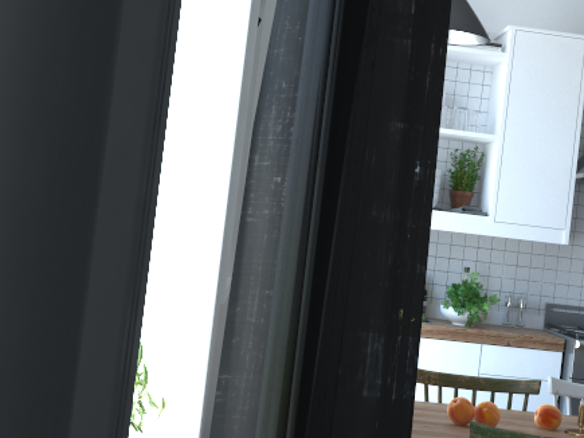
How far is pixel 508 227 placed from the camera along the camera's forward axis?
5.71 meters

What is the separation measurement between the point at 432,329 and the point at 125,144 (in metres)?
4.88

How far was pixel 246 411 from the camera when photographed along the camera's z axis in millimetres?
1129

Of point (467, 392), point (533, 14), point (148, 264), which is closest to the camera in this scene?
point (148, 264)

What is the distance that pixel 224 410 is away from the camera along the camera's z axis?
113 cm

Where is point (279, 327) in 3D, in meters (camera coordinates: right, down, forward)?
(-0.01, 0.07, 0.80)

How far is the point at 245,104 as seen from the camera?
111 inches

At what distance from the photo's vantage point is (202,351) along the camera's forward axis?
2471mm

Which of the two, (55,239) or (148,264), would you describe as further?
(148,264)

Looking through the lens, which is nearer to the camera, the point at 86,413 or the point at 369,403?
the point at 369,403

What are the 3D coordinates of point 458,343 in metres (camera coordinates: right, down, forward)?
(0.79, 0.59, 5.58)

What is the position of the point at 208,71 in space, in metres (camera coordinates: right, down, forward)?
(-0.17, -0.30, 2.47)

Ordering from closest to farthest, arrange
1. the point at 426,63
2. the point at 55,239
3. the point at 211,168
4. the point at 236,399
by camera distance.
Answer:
1. the point at 426,63
2. the point at 55,239
3. the point at 236,399
4. the point at 211,168

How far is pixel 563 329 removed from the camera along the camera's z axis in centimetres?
576

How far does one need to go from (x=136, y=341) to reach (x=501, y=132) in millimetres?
4997

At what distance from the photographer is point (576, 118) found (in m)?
5.72

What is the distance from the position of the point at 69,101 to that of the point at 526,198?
5235 millimetres

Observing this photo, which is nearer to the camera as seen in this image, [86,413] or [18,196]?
[18,196]

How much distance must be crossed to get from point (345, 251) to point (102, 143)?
406 millimetres

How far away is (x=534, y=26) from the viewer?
6098mm

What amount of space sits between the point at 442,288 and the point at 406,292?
18.5 feet

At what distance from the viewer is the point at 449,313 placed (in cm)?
573

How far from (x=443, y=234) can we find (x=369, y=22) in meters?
5.74
